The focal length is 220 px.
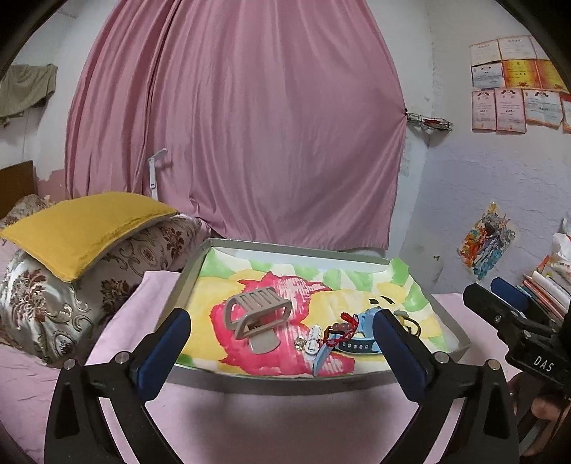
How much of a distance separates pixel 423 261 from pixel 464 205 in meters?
0.478

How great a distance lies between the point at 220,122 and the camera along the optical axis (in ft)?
3.542

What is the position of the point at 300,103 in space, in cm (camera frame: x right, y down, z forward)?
(10.3, -81.1, 103.2)

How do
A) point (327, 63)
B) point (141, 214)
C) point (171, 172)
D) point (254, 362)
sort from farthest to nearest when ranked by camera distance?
point (171, 172), point (327, 63), point (141, 214), point (254, 362)

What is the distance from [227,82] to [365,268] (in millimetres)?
1250

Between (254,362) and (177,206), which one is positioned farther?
(177,206)

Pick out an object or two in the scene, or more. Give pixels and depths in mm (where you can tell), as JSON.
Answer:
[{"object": "white clip", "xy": [314, 340], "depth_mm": 217}, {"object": "red cord bracelet", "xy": [343, 327]}, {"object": "tray", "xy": [186, 282], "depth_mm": 248}]

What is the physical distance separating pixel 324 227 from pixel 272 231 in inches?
12.72

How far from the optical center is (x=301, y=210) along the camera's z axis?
1308 millimetres

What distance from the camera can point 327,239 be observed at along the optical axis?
1.377 m

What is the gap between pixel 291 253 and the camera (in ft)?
1.239

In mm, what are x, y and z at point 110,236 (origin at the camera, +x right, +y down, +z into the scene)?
(-400, -28, 395)

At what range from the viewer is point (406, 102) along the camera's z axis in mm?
1050

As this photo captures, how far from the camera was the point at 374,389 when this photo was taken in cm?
16.6

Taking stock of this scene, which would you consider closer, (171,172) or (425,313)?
(425,313)

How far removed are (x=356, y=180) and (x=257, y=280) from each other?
1150 mm

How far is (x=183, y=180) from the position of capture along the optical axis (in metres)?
1.210

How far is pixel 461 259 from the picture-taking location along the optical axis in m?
0.908
